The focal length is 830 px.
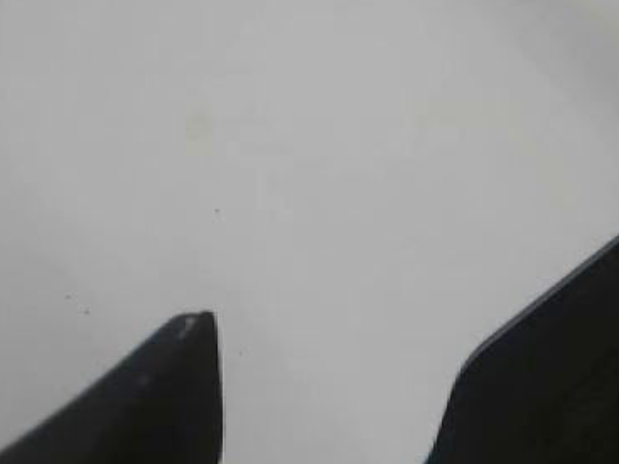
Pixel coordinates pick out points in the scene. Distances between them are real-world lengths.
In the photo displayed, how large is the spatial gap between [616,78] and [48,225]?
0.27 m

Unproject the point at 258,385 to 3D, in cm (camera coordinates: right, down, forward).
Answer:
(-1.9, 6.1, 34.2)

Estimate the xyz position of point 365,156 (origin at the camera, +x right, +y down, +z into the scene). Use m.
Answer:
(0.026, -0.035, 0.383)

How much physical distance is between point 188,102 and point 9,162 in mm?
84

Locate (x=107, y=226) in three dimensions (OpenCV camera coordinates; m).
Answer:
(-0.088, -0.003, 0.380)

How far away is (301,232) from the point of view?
0.37 m

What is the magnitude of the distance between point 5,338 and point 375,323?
0.15m

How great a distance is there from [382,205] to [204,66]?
11.7 cm

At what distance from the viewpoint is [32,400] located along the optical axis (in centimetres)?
35.0

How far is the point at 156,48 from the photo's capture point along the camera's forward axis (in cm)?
42.0

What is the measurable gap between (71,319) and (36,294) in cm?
2.0

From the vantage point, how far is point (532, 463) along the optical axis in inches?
39.62

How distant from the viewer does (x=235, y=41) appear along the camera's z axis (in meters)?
0.42

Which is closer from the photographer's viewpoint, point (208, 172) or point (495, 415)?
point (208, 172)

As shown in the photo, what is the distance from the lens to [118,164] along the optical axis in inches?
15.46

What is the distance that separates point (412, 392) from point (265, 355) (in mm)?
61

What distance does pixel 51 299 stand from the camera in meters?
0.37

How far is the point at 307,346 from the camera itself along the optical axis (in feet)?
1.14

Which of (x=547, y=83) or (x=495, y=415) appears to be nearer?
(x=547, y=83)

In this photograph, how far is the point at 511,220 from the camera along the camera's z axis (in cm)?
36.2
